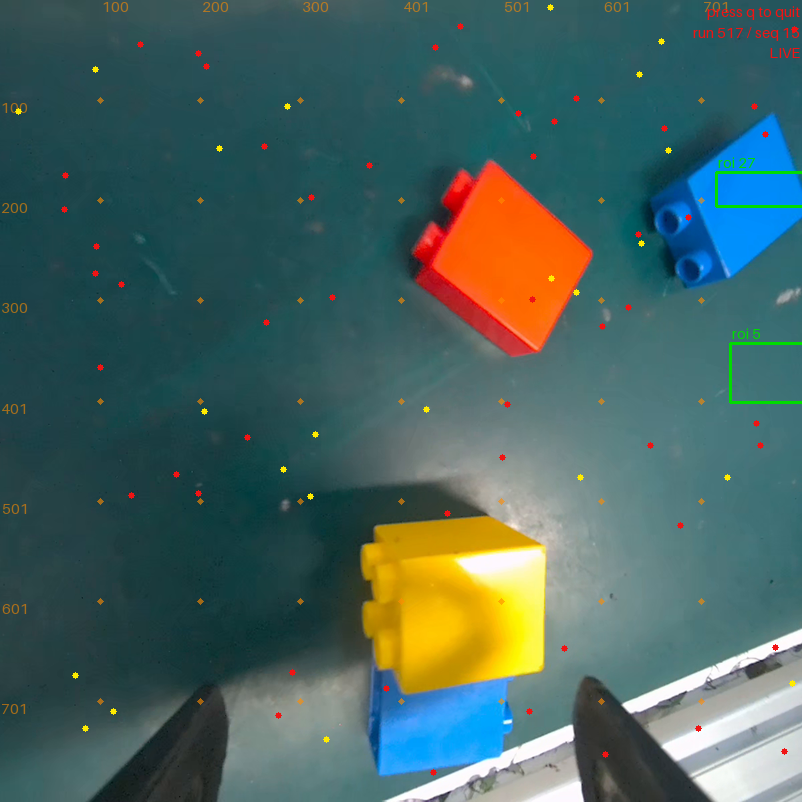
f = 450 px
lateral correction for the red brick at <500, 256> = Right by 29 mm.
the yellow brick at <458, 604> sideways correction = Right by 16 mm.
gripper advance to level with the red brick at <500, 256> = 66 mm.
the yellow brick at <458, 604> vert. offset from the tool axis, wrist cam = Up by 4 mm.
